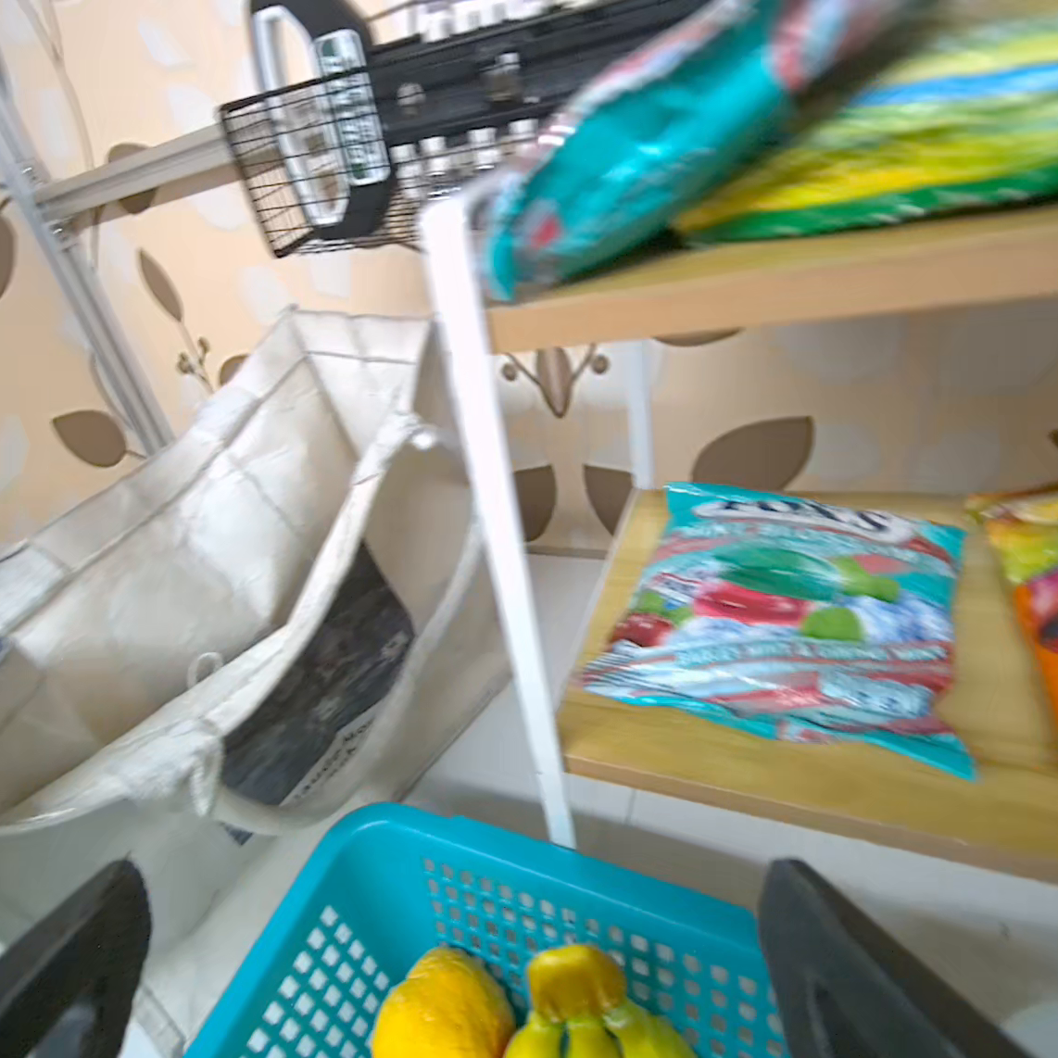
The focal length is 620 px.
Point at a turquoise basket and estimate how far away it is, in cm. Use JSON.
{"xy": [412, 882], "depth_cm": 32.4}
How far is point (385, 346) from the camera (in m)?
0.41
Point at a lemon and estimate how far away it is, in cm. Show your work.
Position in the image: (444, 1028)
Endpoints: (378, 1016), (503, 1052)
Span in the image = √((503 − 378)² + (1052 − 1016)²) = 130 px
Real span ≈ 5.8 cm
Depth = focal length × real span ÷ span in the image = 620 × 5.8 ÷ 130 = 27.7 cm
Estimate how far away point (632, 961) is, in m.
0.27
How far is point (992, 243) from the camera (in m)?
0.12
